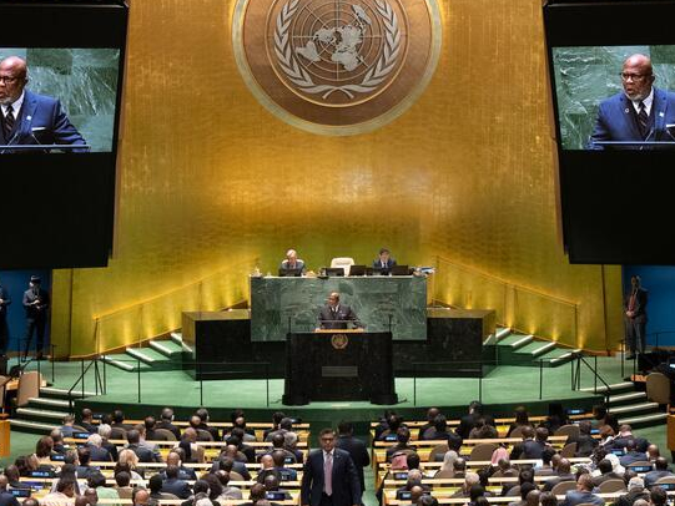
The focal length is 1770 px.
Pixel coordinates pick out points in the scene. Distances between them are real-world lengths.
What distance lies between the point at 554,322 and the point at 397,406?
16.6ft

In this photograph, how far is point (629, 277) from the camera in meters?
28.5

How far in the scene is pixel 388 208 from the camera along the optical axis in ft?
93.3

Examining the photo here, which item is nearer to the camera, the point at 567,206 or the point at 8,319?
the point at 567,206

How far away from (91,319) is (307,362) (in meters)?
5.19

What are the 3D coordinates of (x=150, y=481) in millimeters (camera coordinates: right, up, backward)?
(-1703, -2083, -16150)

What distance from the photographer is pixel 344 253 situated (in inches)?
1124

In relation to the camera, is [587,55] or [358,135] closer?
[587,55]

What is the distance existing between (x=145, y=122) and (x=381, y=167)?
12.6ft

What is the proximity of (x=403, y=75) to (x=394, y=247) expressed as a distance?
278 centimetres

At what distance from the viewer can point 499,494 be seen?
1704cm

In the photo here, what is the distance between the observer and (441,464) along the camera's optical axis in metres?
18.6

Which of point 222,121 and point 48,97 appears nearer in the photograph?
point 48,97

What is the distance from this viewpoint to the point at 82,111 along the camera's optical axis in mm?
23793

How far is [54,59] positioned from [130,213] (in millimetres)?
4401

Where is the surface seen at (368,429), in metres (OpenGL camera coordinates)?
(0.41, -2.31, -23.23)

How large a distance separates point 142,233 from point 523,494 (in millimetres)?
12771

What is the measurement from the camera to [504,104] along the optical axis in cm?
2782

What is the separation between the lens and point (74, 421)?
78.1ft

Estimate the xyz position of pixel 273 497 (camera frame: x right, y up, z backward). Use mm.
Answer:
(-598, -2306, -16697)

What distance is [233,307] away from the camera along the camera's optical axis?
1123 inches
